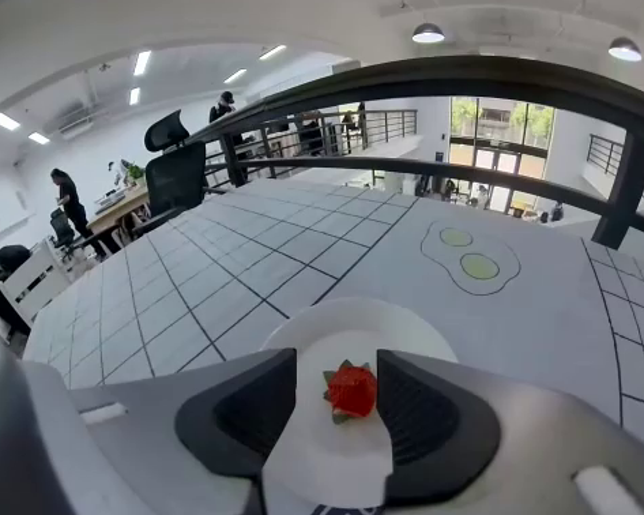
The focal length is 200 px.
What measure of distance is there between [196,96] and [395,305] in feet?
22.384

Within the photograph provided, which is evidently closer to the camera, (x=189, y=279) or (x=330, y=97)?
(x=189, y=279)

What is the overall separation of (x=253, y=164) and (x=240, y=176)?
0.708 feet

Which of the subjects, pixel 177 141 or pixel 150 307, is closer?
pixel 150 307

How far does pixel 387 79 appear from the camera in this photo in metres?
0.334

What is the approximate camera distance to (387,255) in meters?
0.245

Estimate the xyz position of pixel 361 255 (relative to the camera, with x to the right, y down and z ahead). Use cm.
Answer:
(4.9, -0.2, 25.4)

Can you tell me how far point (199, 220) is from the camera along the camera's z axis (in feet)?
1.506

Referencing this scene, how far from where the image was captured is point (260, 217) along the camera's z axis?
402 millimetres

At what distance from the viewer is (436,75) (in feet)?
0.895

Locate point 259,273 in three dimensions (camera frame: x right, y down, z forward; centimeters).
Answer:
(-8.0, 2.0, 26.0)

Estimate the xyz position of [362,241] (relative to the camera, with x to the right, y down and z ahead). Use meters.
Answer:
(0.056, -0.021, 0.275)

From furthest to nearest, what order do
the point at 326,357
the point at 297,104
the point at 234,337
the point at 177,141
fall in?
the point at 177,141 → the point at 297,104 → the point at 234,337 → the point at 326,357

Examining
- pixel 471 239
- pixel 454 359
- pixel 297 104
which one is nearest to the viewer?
pixel 454 359

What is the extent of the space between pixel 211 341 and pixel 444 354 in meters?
0.207

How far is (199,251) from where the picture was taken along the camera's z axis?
1.100 ft

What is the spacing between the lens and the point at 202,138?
38.25 inches

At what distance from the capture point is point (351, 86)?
38.8cm

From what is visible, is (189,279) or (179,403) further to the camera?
(189,279)

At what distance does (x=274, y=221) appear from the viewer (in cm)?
37.6

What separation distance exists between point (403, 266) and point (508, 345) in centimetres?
13.2

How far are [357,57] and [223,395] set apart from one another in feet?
17.648

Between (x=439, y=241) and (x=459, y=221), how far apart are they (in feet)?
0.240
